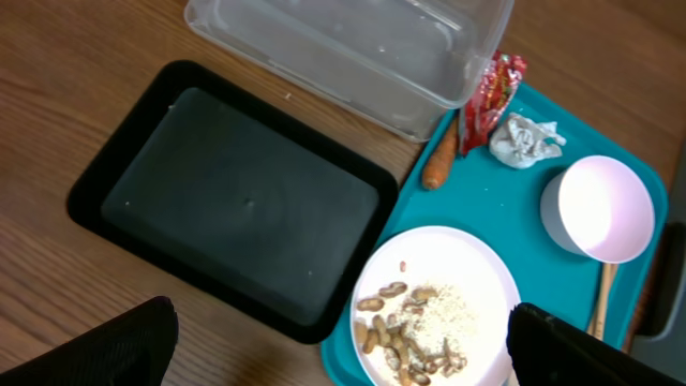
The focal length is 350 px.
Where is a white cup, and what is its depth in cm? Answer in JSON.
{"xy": [596, 203], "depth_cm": 41.5}
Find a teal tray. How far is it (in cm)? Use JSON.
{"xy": [485, 203], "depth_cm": 40.9}
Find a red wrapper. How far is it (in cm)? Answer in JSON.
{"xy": [482, 112], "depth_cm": 40.2}
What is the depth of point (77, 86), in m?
0.36
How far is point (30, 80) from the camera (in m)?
0.36
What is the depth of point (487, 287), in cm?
37.7
